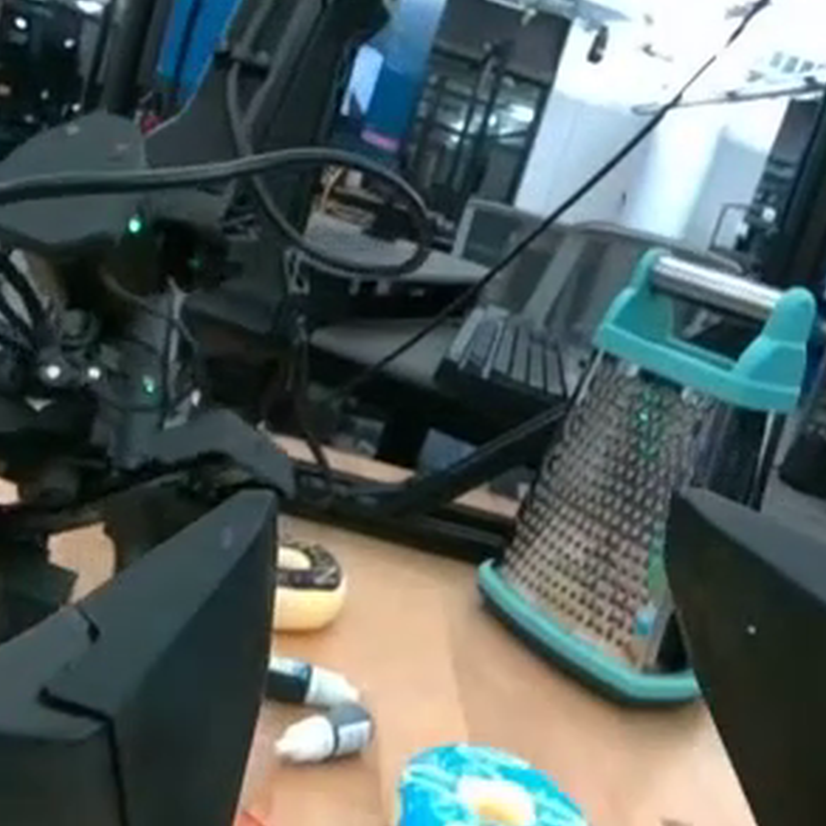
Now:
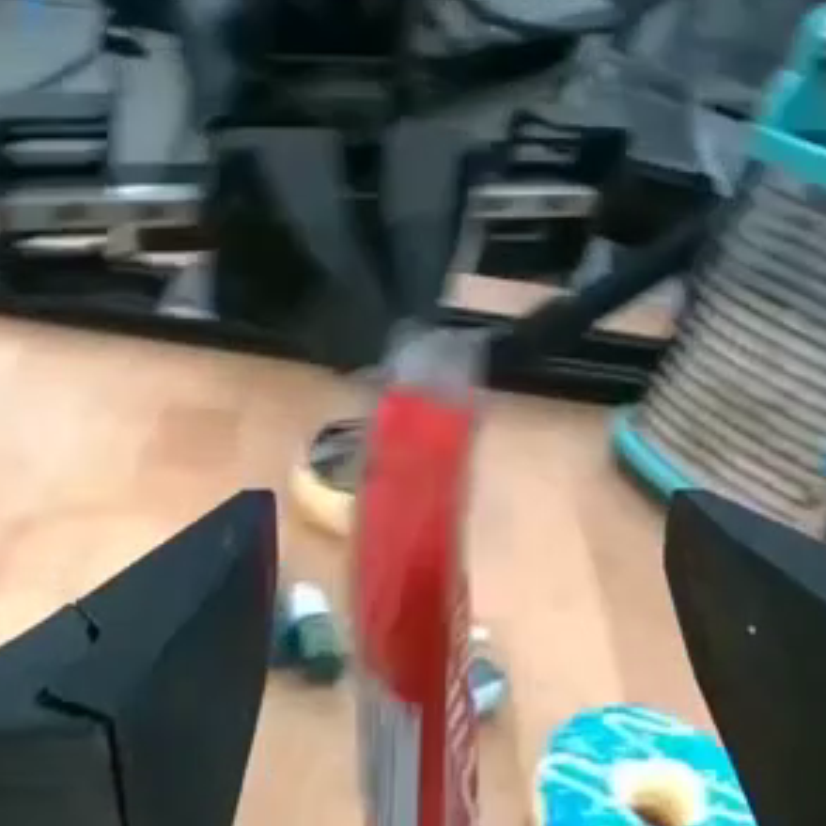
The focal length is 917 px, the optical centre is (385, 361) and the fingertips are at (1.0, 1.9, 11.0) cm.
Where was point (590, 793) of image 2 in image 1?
[440, 790]
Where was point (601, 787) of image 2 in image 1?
[450, 787]
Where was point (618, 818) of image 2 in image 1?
[462, 809]
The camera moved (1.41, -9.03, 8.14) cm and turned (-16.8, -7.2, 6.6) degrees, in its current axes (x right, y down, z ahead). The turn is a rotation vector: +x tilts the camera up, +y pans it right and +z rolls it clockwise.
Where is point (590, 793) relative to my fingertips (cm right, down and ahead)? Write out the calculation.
In image 1: (440, 790)
Lens distortion: small
With the camera's turn undone = (440, 790) rotated by (16.8, 7.2, -6.6) degrees = (579, 484)
Disparity in y = 484 - 793 = -309 px
Pixels from centre = 484 - 361 = 123 px
Depth = (focal length * move down - pixels from centre * move ahead) / disparity = (917 * (-9.03) - 123 * 8.14) / (-309) = (-8280.51 - 1001.22) / (-309) = -9281.73 / (-309) = 30.0 cm
Right of the camera ~ 6.8 cm
Down from the camera ~ 14.3 cm
Offset = (right, down, depth) - fingertips = (6.8, 14.3, 30.0) - (1.0, 1.9, 11.0) = (5.8, 12.4, 19.0) cm
Is that point where the fingertips would close? no
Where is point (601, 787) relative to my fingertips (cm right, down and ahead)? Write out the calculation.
In image 1: (450, 787)
Lens distortion: small
With the camera's turn undone = (450, 787) rotated by (16.8, 7.2, -6.6) degrees = (588, 481)
Disparity in y = 481 - 787 = -306 px
Pixels from centre = 481 - 361 = 120 px
Depth = (focal length * move down - pixels from centre * move ahead) / disparity = (917 * (-9.03) - 120 * 8.14) / (-306) = (-8280.51 - 976.8) / (-306) = -9257.31 / (-306) = 30.3 cm
Right of the camera = (x - centre x) * depth / focal length = (601 - 385) * 30.3 / 917 = 7.1 cm
Down from the camera = (y - centre y) * depth / focal length = (787 - 361) * 30.3 / 917 = 14.1 cm
Offset = (right, down, depth) - fingertips = (7.1, 14.1, 30.3) - (1.0, 1.9, 11.0) = (6.1, 12.2, 19.3) cm
Is that point where the fingertips would close? no
